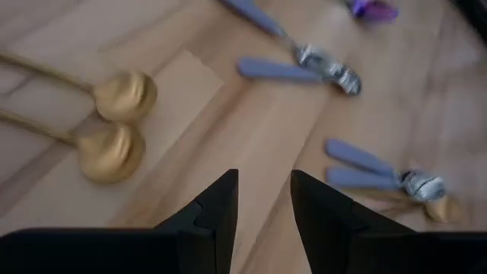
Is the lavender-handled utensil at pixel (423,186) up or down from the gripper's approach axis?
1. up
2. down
2. down
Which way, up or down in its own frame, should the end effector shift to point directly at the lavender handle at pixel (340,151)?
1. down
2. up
1. down
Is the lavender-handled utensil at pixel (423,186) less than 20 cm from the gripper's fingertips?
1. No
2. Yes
1. No
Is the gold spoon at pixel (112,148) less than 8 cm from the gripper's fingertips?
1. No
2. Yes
1. No
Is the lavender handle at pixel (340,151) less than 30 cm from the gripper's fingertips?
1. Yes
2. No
1. Yes
